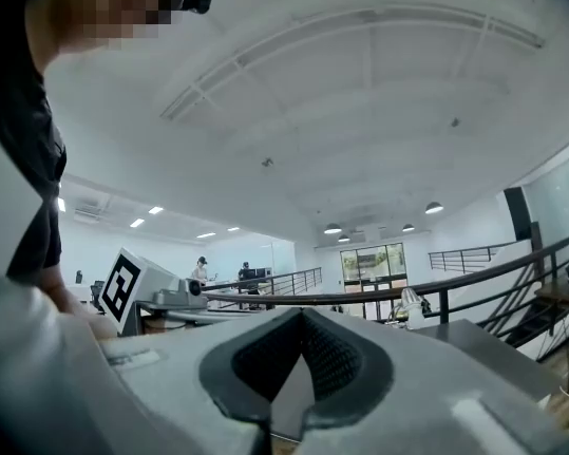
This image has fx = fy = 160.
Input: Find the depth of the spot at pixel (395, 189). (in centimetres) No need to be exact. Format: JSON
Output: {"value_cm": 452}
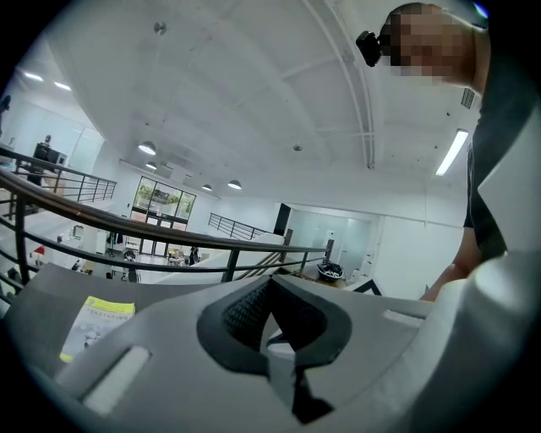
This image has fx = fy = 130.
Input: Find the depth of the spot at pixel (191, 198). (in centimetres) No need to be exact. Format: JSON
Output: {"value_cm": 606}
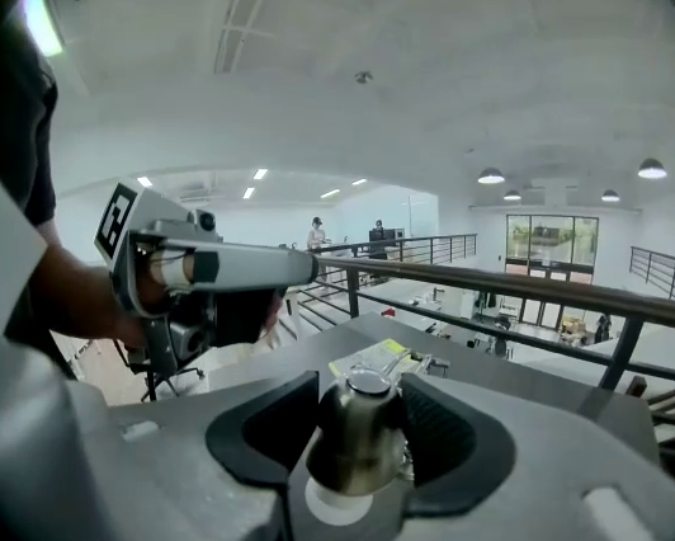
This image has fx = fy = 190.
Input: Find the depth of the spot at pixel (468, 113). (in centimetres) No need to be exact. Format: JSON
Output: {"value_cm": 245}
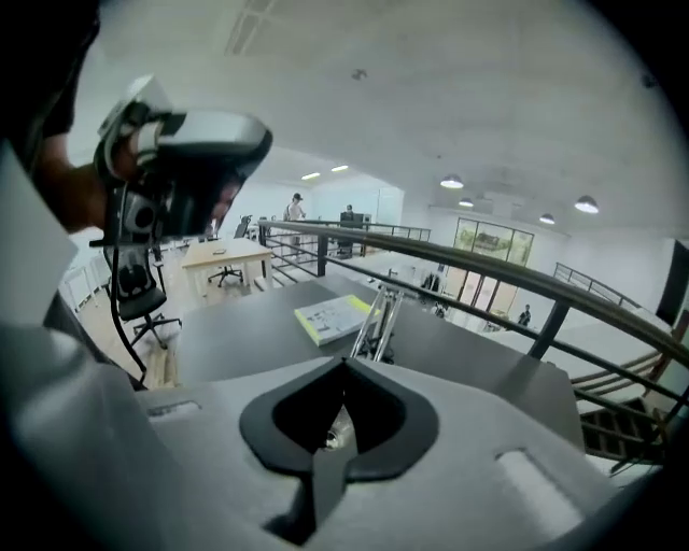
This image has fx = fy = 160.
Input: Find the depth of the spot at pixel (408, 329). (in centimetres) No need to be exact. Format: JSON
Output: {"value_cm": 53}
